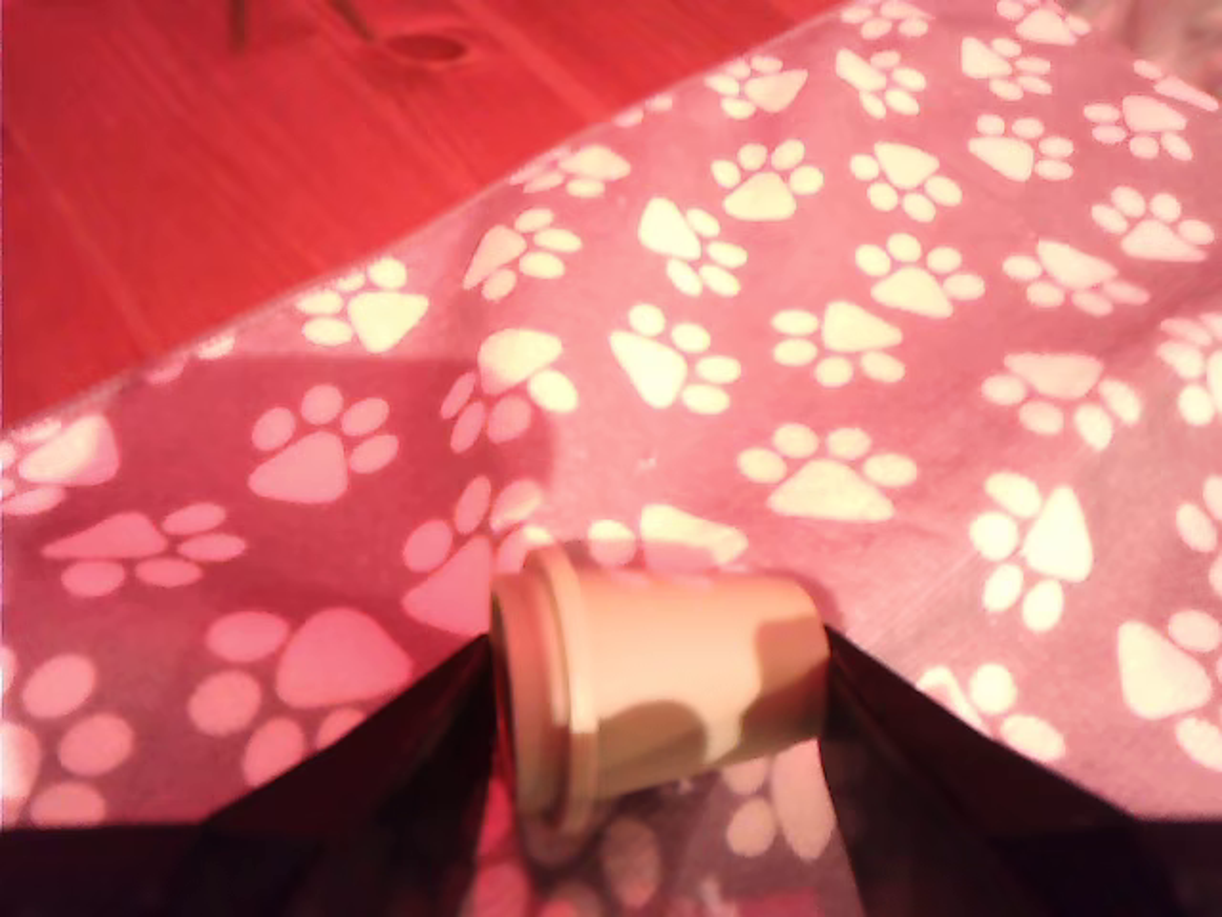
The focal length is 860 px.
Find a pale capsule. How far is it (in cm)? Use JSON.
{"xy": [659, 688], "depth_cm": 10.3}
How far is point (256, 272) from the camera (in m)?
0.216
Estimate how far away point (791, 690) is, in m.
0.111
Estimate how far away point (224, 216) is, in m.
0.226
